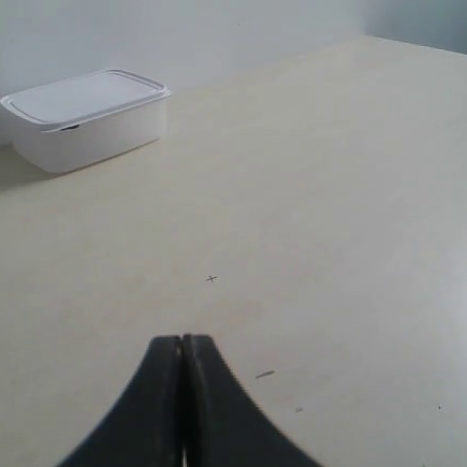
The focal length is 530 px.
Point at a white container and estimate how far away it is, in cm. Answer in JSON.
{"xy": [69, 123], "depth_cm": 57.5}
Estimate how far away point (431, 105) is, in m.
0.721
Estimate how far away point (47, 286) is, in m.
0.439
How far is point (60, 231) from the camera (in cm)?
50.8
